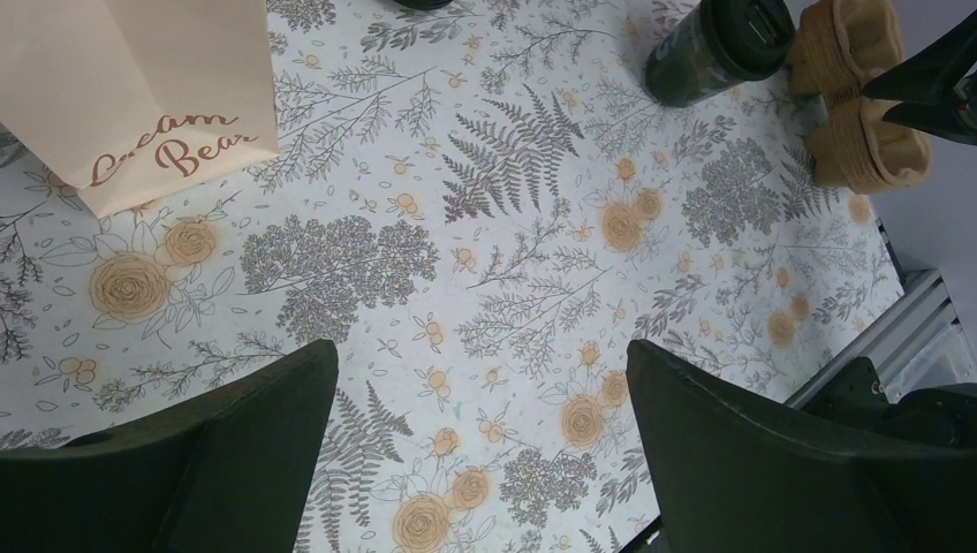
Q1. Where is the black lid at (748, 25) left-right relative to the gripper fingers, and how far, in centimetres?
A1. Right by 20.5 cm.

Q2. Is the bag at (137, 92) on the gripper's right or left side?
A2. Left.

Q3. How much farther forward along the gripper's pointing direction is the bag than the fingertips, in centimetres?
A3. 13.4 cm.

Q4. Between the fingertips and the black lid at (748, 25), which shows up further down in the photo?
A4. The fingertips.

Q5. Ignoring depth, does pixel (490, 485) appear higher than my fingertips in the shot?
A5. No.

